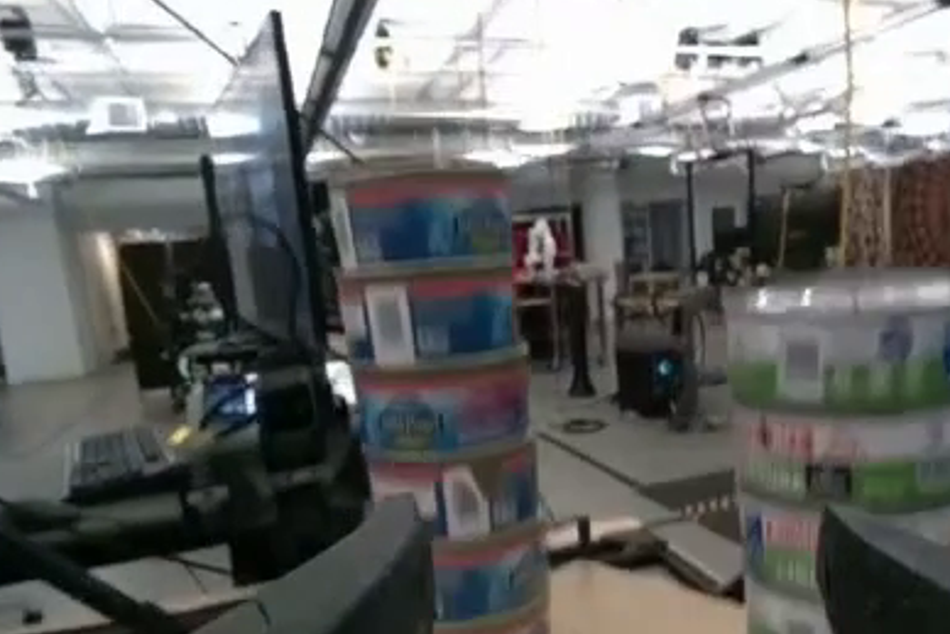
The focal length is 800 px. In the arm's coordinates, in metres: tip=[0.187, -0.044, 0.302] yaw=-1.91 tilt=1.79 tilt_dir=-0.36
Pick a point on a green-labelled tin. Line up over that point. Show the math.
Green-labelled tin: at (863, 341)
Spot straight below the gripper: below the image
Offset right in the image ≈ 0.080 m
Offset up in the image ≈ 0.128 m
Image right, in the arm's axes = (cos(yaw), sin(yaw)) = (cos(-1.91), sin(-1.91)) = (-0.333, -0.943)
Image up, in the arm's axes = (-sin(yaw), cos(yaw)) = (0.943, -0.333)
Move = offset right × image right + offset up × image up = 0.080 × (-0.333, -0.943) + 0.128 × (0.943, -0.333) = (0.094, -0.118) m
Goal = tip + move = (0.187, -0.044) + (0.094, -0.118) = (0.281, -0.162) m
Length of the move = √(0.094² + (-0.118)²) = 0.151 m
Lined up before moving (within 0.02 m)? 0.151 ≥ 0.02, so no
